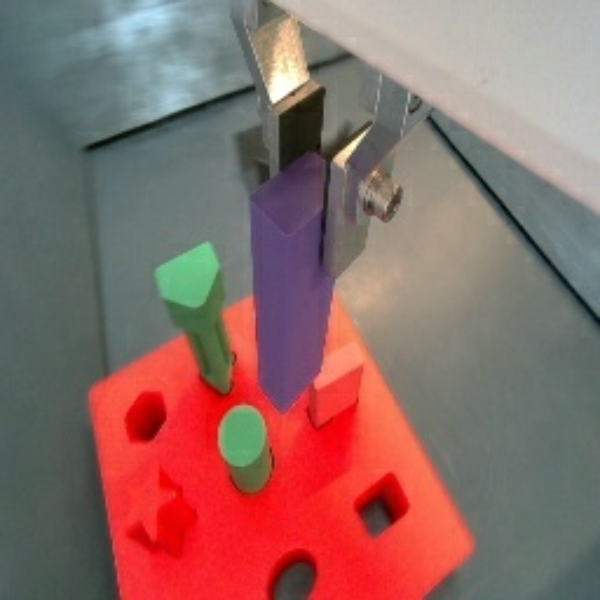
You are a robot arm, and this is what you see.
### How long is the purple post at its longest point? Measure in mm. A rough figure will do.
102 mm

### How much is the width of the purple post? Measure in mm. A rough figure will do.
34 mm

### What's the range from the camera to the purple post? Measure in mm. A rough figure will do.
143 mm

